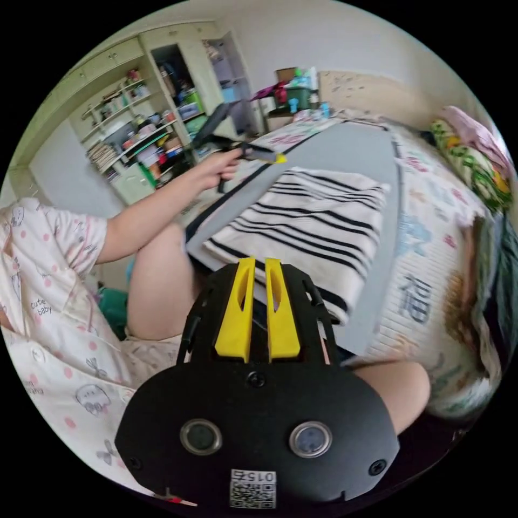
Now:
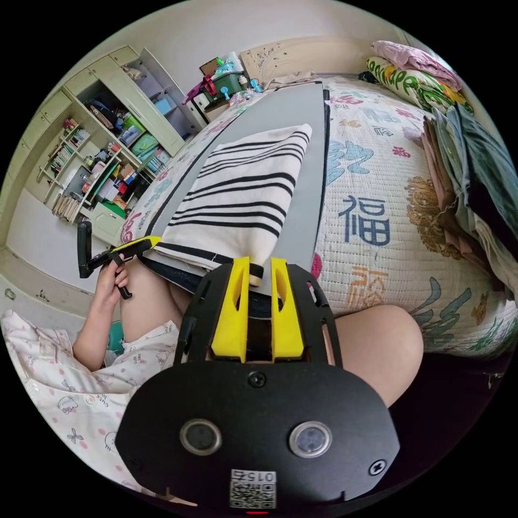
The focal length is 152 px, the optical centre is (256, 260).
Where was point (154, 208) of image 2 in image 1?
[206, 199]
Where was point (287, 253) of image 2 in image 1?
[359, 311]
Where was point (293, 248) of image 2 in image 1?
[364, 308]
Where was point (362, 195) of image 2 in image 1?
[417, 276]
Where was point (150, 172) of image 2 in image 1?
[195, 154]
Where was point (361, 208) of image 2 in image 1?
[415, 288]
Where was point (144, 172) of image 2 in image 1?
[190, 152]
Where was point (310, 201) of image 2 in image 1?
[383, 269]
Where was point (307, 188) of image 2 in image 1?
[382, 254]
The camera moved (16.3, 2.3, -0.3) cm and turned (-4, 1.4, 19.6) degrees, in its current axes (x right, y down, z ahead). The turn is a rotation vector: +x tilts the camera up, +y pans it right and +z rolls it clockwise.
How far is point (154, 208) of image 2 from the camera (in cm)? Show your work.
Match in image 1: (206, 199)
Lens distortion: too large to triangulate
Depth ≈ 63.2 cm
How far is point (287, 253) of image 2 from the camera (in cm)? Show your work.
Match in image 1: (359, 311)
Lens distortion: too large to triangulate
Depth ≈ 26.5 cm
